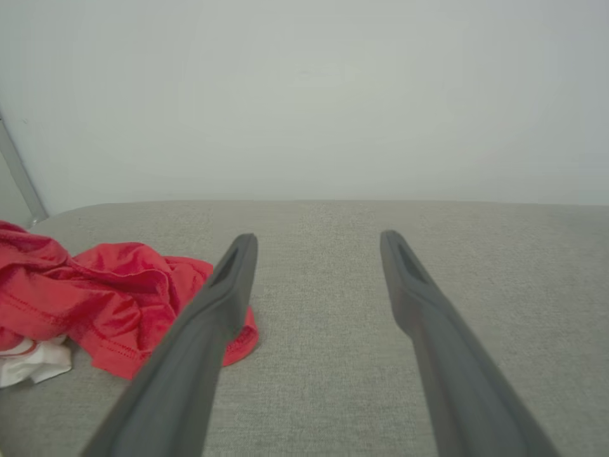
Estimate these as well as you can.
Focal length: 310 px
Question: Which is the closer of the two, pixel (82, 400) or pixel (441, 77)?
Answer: Pixel (82, 400)

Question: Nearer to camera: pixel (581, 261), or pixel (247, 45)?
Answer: Pixel (581, 261)

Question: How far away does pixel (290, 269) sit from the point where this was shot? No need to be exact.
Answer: 31 cm

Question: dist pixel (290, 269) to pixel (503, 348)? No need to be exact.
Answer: 19 cm

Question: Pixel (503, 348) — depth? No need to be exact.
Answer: 22 cm

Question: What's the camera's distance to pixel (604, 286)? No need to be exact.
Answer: 27 cm

